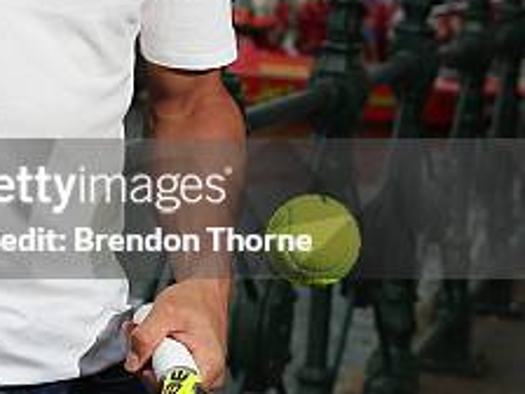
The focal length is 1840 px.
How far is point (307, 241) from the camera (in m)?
2.877
